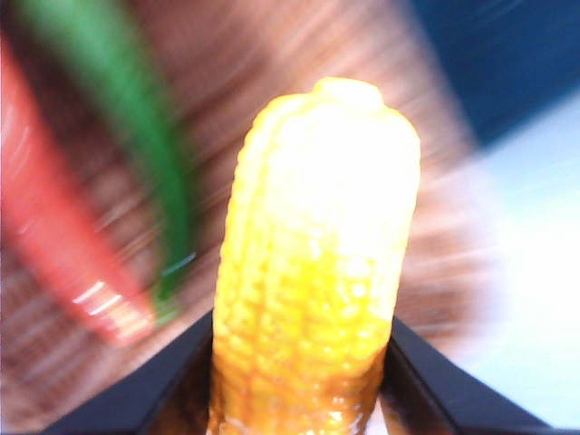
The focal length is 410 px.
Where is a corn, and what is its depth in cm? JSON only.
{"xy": [327, 180], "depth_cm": 8.1}
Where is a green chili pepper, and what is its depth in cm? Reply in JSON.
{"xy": [91, 33], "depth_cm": 16.8}
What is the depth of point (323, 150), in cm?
8.1
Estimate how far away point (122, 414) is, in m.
0.071
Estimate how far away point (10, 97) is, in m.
0.161
